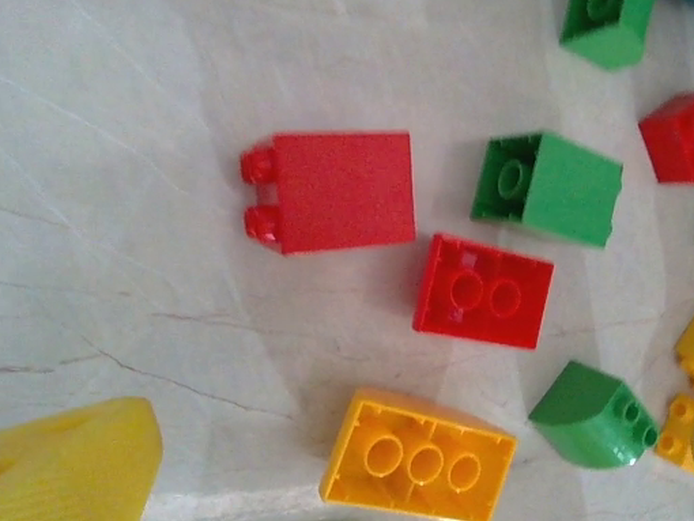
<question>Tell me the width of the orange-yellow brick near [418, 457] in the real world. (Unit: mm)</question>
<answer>It's about 34 mm across.</answer>
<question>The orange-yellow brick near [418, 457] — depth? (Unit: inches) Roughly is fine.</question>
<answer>It's about 7 in away.</answer>
